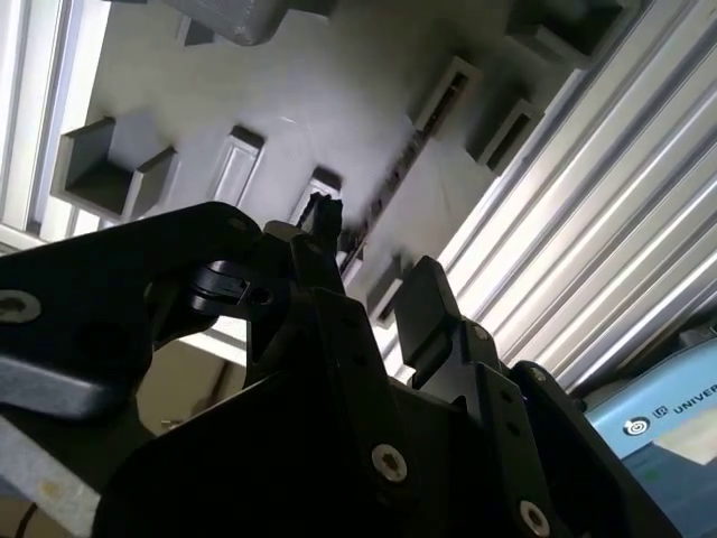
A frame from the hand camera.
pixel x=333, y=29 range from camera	0.21 m.
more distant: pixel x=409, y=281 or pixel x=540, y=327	Pixel x=540, y=327.
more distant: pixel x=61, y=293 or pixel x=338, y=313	Pixel x=338, y=313.
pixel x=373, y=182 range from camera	0.24 m.
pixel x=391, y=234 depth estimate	0.26 m.
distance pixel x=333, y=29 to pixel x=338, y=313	0.17 m.
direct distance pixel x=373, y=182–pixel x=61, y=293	0.19 m.
